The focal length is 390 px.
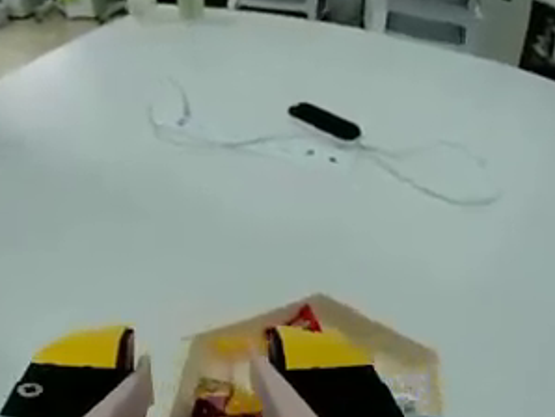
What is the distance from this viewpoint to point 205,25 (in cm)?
90.3

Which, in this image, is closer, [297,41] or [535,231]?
[535,231]

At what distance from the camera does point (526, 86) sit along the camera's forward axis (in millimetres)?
749

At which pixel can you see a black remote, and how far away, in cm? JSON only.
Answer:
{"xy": [323, 123], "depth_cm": 55.5}

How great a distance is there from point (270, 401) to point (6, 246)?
403 mm

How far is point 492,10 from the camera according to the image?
6.700ft

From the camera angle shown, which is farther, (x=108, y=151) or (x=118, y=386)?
(x=108, y=151)

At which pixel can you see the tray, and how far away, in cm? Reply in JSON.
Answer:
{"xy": [405, 358], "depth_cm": 29.2}

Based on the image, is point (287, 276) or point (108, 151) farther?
point (108, 151)

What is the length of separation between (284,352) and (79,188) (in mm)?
423

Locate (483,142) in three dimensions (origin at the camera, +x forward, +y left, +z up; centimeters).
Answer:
(56.6, -33.4, 9.0)

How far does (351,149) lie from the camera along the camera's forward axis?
53.1cm

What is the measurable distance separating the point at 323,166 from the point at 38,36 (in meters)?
3.625

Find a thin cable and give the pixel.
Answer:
[224, 138]

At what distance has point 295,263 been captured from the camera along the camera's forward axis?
0.388 m

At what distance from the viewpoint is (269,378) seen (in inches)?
3.49

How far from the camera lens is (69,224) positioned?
1.299 ft

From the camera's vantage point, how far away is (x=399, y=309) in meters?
0.352

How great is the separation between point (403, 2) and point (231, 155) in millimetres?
1414

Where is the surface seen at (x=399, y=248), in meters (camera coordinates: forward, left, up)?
(0.408, -0.131, -0.045)
